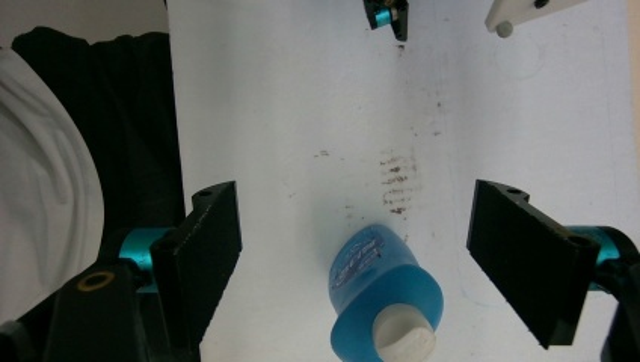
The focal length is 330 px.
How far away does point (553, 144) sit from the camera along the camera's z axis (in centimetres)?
35.9

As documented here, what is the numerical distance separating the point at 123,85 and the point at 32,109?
0.087 metres

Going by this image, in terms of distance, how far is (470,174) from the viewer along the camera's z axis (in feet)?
1.187

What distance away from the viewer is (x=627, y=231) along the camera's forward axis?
35.8 centimetres

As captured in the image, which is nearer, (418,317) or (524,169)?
(418,317)

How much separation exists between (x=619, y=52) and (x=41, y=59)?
0.625 metres

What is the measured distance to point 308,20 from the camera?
365mm

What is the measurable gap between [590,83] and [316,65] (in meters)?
0.302

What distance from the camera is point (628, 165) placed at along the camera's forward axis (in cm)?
35.7

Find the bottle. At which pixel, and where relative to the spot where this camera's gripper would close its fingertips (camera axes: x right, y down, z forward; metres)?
[384, 299], offset (0.031, 0.066, 0.088)

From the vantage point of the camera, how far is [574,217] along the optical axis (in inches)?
14.14

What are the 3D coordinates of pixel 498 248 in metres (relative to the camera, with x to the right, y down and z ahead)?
(0.049, 0.019, 0.090)

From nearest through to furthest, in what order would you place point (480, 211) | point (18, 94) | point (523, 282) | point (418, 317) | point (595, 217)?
1. point (523, 282)
2. point (480, 211)
3. point (418, 317)
4. point (18, 94)
5. point (595, 217)

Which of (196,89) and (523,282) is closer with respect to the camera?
(523,282)

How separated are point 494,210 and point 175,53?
0.382 metres

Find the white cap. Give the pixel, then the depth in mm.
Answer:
(405, 338), 166 mm

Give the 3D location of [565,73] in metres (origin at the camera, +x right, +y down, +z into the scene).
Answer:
(0.270, -0.118, 0.358)

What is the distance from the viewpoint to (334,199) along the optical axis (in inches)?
14.44

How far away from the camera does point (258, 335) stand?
0.371m
